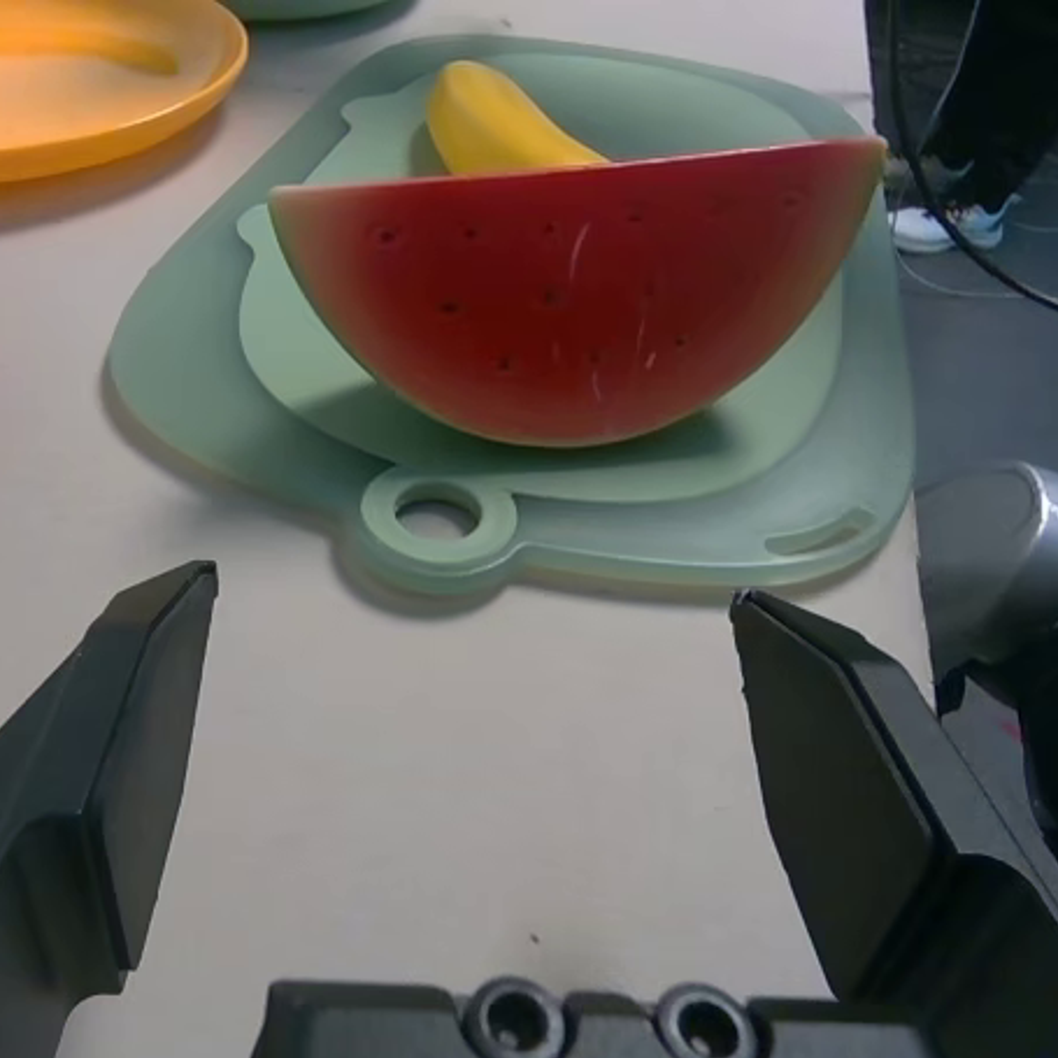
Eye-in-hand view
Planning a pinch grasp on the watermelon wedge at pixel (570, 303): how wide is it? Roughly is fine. 6cm
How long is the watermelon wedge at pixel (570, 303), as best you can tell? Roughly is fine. 11cm
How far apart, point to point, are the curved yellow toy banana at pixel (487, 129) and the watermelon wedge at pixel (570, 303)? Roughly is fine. 14cm
